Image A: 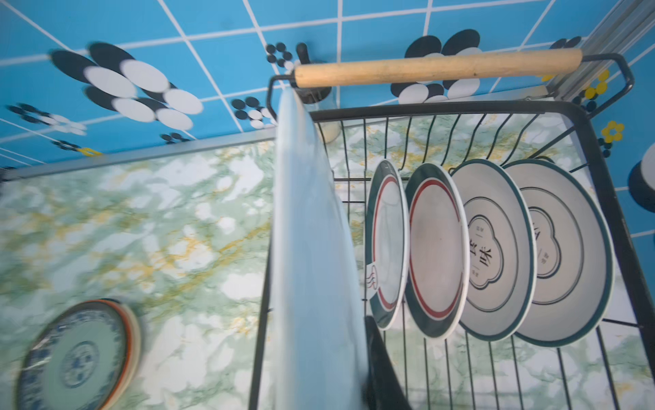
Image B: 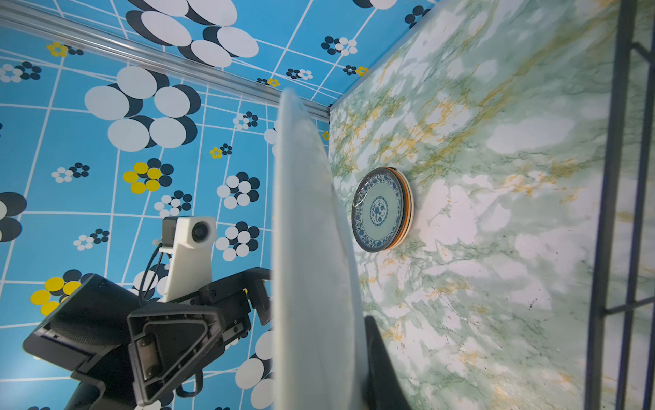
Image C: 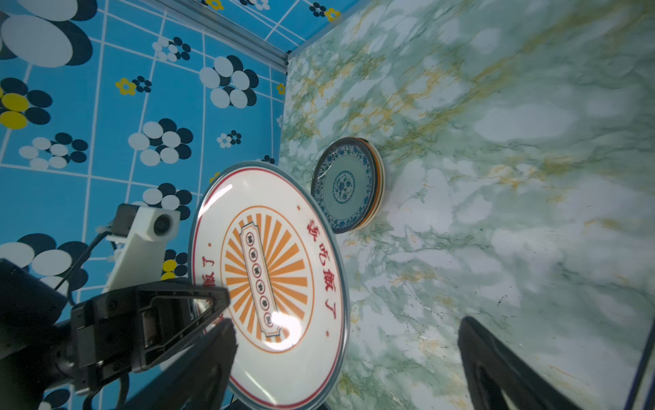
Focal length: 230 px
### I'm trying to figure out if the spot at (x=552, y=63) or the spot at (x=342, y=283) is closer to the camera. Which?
spot at (x=342, y=283)

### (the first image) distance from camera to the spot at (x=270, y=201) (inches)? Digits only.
15.7

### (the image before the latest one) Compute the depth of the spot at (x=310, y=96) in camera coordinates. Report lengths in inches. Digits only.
29.0

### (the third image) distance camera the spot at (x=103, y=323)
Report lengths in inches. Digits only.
7.4

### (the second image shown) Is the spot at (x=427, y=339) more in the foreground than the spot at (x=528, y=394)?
no

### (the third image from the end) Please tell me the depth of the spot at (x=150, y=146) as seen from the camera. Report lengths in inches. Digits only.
18.6

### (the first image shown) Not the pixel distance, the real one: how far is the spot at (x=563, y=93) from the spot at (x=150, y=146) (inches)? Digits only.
31.6

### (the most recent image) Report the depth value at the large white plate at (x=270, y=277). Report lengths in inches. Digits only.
7.0

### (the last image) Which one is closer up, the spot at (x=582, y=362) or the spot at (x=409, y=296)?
spot at (x=582, y=362)

